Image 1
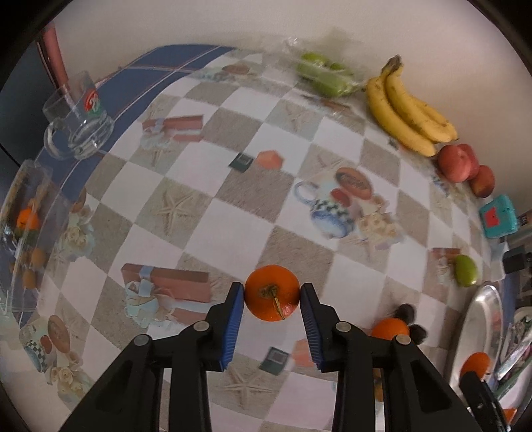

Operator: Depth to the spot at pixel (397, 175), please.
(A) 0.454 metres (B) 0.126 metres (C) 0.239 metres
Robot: C
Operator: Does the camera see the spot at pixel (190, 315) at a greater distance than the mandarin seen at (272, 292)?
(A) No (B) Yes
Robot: B
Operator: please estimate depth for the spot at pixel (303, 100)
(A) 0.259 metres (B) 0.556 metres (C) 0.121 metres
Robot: A
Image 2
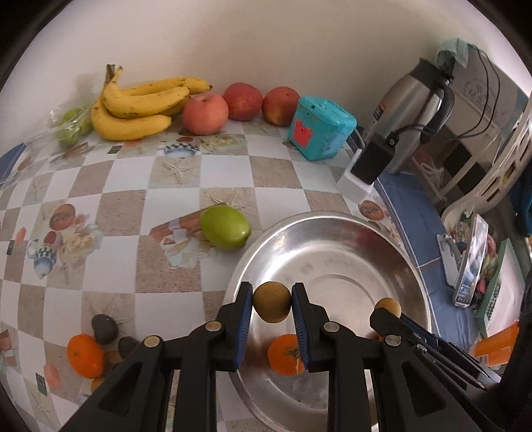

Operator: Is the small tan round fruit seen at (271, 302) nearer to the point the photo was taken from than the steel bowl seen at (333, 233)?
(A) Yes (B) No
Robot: A
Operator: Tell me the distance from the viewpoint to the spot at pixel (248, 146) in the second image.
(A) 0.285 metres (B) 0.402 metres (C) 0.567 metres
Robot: A
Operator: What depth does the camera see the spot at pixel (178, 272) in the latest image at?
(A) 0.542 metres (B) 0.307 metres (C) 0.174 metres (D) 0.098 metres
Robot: C
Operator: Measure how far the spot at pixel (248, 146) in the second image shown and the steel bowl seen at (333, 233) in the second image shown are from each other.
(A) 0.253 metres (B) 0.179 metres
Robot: B
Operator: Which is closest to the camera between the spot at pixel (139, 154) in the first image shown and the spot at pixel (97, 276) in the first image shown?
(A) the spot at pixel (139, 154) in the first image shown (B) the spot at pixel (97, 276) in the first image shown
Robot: B
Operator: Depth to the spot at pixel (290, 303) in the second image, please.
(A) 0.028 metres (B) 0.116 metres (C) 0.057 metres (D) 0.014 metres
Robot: B
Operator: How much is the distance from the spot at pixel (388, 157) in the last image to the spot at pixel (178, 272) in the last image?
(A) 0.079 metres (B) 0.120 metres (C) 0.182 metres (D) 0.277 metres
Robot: D
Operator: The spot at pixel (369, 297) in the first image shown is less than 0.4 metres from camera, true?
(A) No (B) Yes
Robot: B
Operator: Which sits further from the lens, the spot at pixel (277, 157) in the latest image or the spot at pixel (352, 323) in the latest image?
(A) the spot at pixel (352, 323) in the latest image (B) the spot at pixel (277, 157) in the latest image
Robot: B
